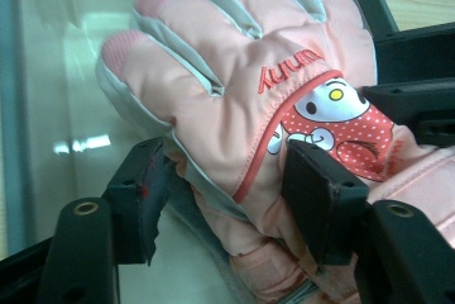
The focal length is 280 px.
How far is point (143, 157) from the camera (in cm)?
8.5
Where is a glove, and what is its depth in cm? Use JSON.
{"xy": [228, 74], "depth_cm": 10.4}
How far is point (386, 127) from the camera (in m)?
0.094
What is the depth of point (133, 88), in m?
0.107
